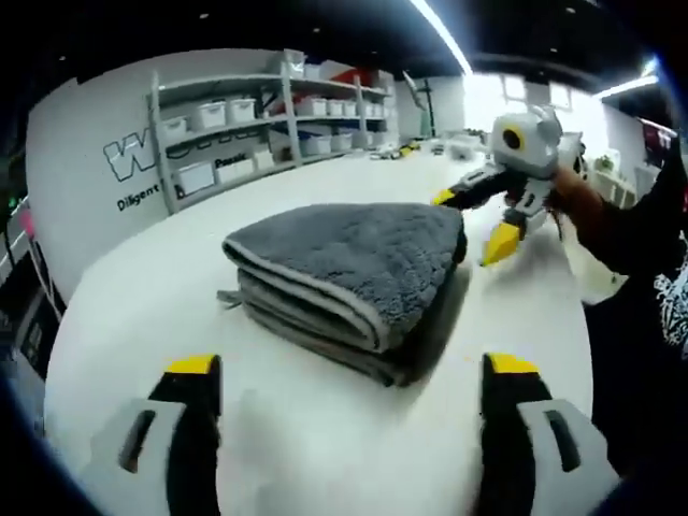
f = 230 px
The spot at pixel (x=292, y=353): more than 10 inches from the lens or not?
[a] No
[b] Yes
[a]
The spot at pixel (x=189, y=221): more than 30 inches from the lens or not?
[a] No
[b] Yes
[a]
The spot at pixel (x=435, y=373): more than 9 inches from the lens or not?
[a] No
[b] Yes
[a]
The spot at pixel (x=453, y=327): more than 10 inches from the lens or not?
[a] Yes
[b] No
[b]
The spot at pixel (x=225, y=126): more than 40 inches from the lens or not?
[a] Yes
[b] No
[a]
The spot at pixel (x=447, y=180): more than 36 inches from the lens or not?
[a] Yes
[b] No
[b]
